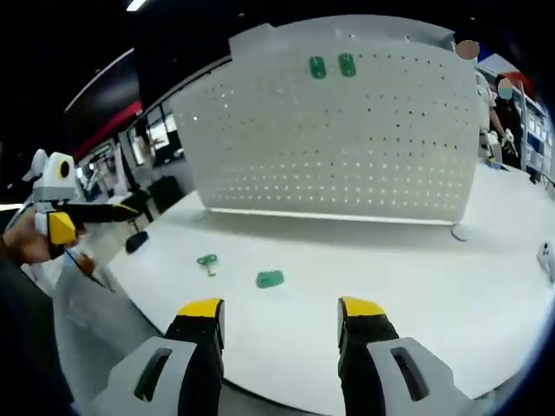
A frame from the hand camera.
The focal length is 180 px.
dist point [233, 334] to point [296, 117] (m)	0.373
dist point [384, 119] to point [292, 355] (m)	0.381
dist point [171, 154] to point [141, 254] (m)	2.721
measured depth of point [322, 271] (m)	0.285
point [384, 119] camera distance (m)	0.249
point [292, 355] vs point [141, 254] closest	point [292, 355]
point [171, 154] observed depth (m)	2.492
point [296, 117] or point [233, 334] in front	point [233, 334]
